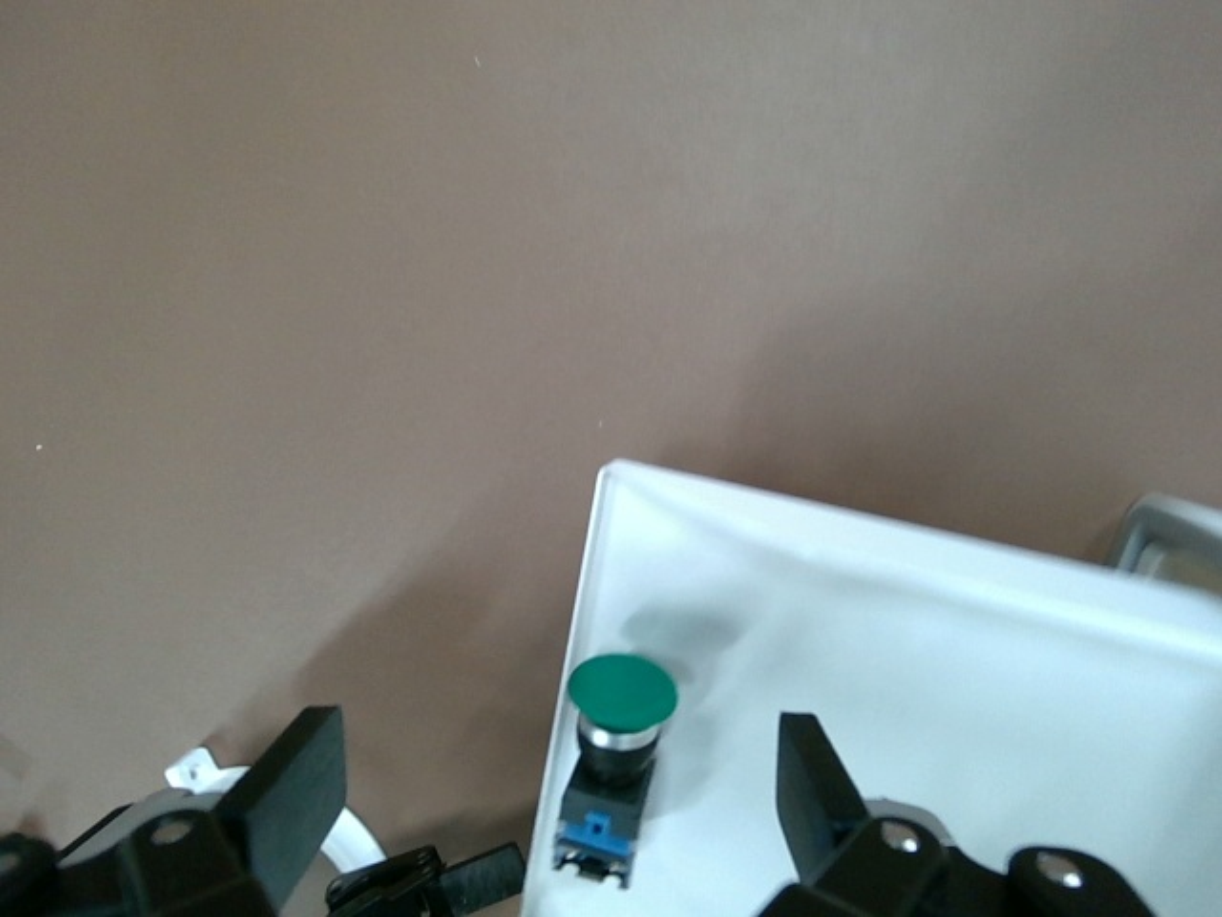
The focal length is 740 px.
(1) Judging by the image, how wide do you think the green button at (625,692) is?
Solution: 0.038 meters
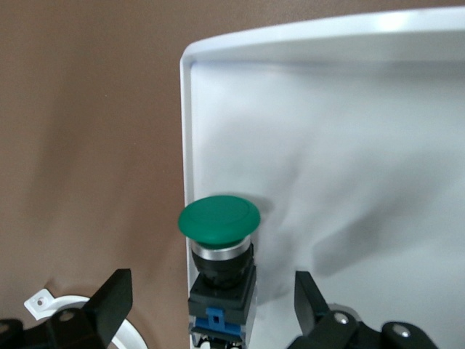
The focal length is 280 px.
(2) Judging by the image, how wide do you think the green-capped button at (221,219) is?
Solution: 0.041 meters
